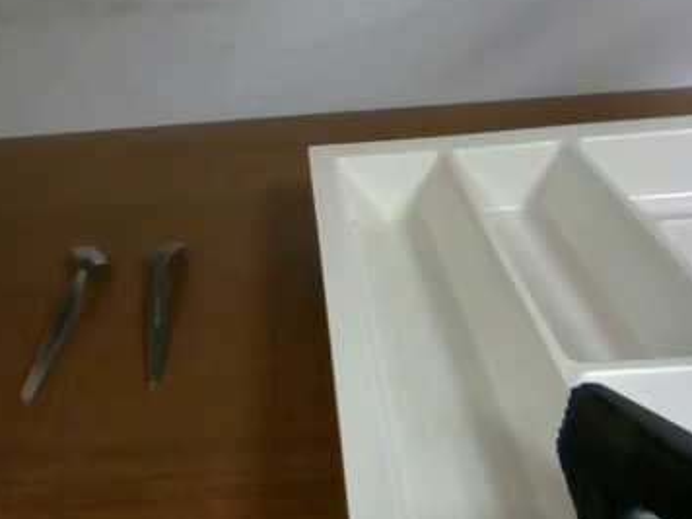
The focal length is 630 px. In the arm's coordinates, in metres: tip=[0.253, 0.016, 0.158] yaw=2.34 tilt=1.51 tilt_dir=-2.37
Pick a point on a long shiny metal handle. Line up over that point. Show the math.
Long shiny metal handle: pixel (61, 323)
Going straight down, the gripper lands: below the picture
Offset right in the picture ≈ -0.136 m
Offset up in the picture ≈ 0.222 m
Picture right, in the arm's axes = (cos(yaw), sin(yaw)) = (cos(2.34), sin(2.34)) = (-0.696, 0.718)
Picture up, in the arm's axes = (-sin(yaw), cos(yaw)) = (-0.718, -0.696)
Move = offset right · picture right + offset up · picture up = -0.136 · (-0.696, 0.718) + 0.222 · (-0.718, -0.696) = (-0.065, -0.252) m
New position = tip + move = (0.253, 0.016) + (-0.065, -0.252) = (0.188, -0.236) m
Length of the move = √((-0.065)² + (-0.252)²) = 0.260 m
Lined up before the move (within 0.02 m)? 0.260 ≥ 0.02, so no
